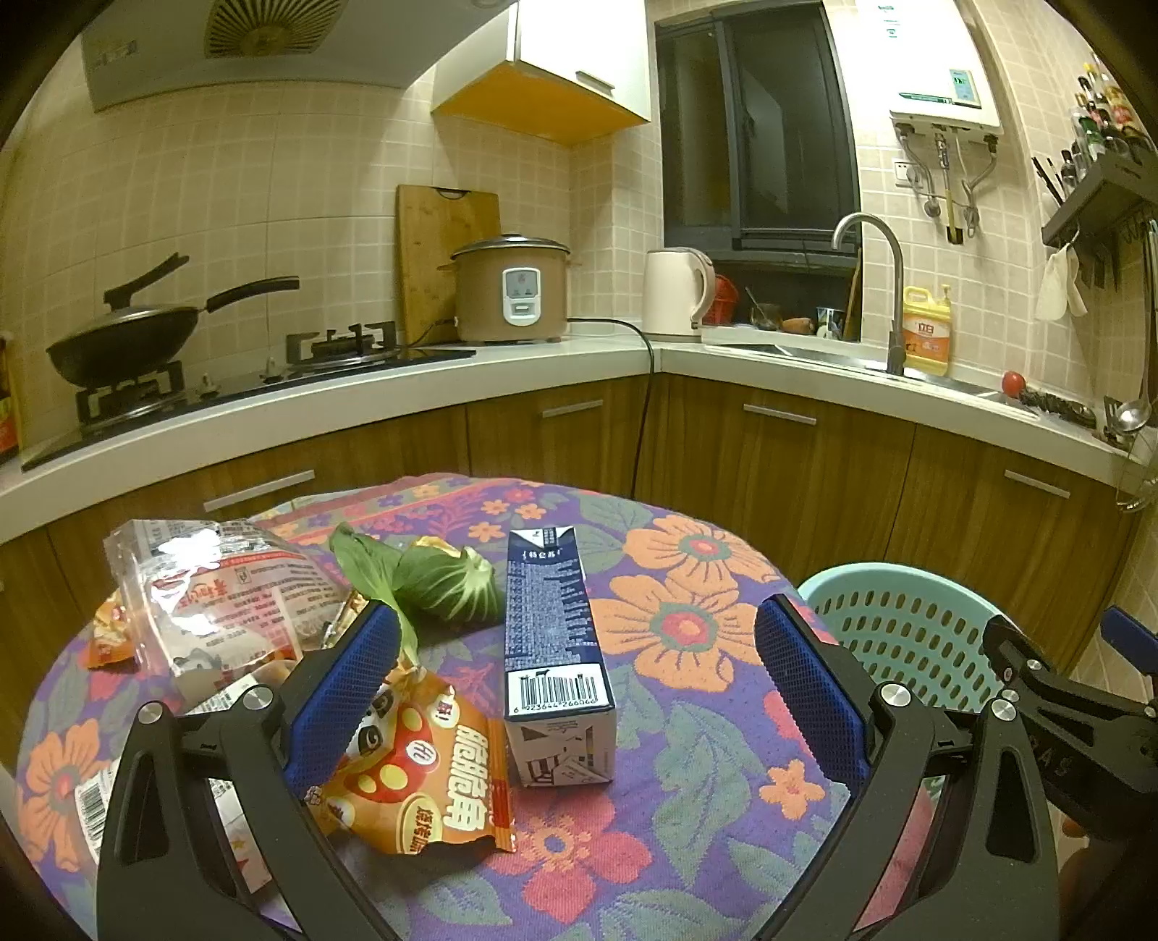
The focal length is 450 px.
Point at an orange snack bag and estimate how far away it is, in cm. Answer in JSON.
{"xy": [428, 775], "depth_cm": 12.8}
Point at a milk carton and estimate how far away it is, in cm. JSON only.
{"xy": [553, 651], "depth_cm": 16.1}
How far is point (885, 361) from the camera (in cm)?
94.3
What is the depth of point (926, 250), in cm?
80.2
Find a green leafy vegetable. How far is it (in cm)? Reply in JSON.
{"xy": [449, 591], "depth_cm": 23.7}
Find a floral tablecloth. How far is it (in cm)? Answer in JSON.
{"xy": [694, 622], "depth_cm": 25.2}
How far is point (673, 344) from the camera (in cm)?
97.4
